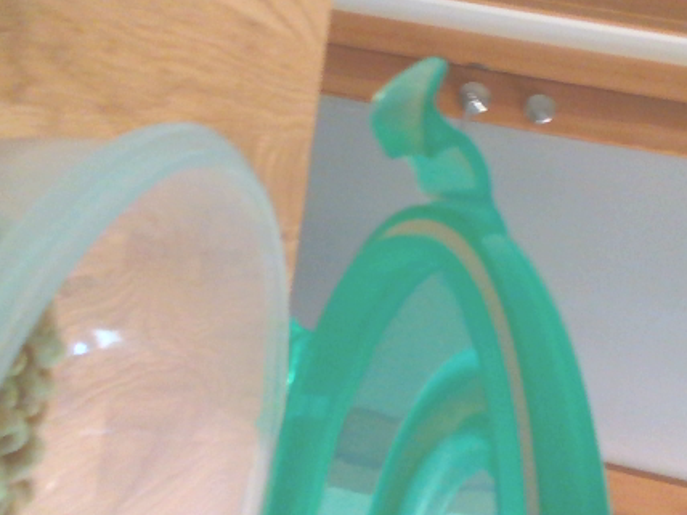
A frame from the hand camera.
Looking through the camera, the wooden countertop @ (65, 16) is about 0.27 m away.
Seen from the camera, of point (215, 16) and point (666, 340) the further one is point (666, 340).
Going straight from point (76, 90) to the wooden countertop @ (65, 16) covers 0.02 m.
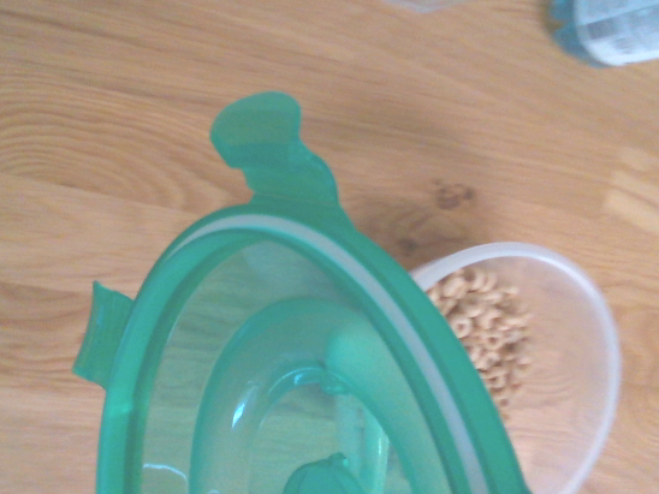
Looking through the camera, point (438, 18) is about 0.41 m away.
Seen from the camera, of point (623, 292) and point (59, 165) the further one is point (623, 292).
Going straight from point (59, 165) to point (178, 179) covers 0.06 m.
